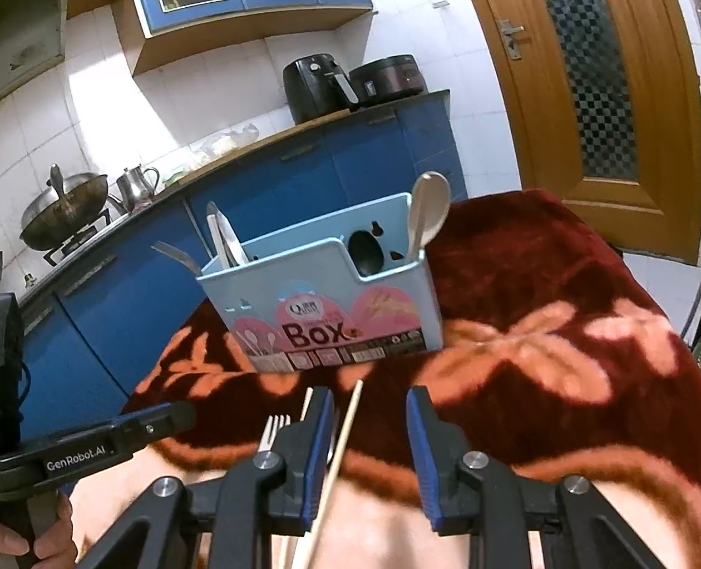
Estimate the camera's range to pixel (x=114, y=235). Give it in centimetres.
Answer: about 61.6 centimetres
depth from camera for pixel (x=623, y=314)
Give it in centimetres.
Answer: about 21.2 centimetres
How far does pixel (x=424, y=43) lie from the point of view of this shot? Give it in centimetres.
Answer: about 125.6 centimetres
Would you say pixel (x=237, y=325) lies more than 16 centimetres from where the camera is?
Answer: yes
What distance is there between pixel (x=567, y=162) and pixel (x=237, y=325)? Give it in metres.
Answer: about 1.439 metres
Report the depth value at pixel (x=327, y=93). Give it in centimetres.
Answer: about 116.1 centimetres
